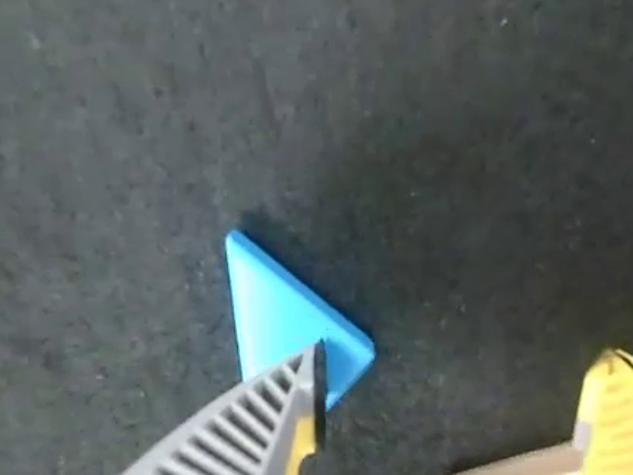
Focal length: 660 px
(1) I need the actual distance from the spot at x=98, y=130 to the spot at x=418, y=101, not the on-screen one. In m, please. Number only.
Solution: 0.054
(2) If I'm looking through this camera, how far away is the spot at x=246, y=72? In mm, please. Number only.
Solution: 110
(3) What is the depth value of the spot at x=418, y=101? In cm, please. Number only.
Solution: 10.7
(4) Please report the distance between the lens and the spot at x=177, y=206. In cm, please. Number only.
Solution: 11.7
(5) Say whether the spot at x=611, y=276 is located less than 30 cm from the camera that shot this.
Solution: Yes
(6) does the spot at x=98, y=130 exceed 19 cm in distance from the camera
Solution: No
